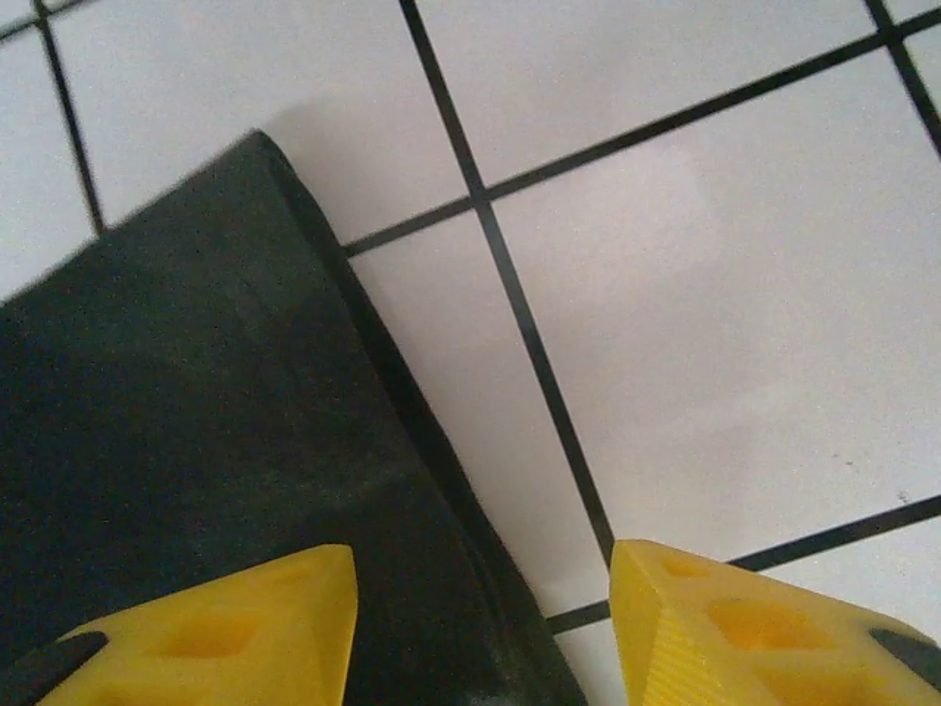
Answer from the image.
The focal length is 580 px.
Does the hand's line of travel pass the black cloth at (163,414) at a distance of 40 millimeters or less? No
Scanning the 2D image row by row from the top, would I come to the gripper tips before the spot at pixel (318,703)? Yes
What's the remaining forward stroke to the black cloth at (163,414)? 0.058 meters
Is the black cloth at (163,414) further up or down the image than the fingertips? Up
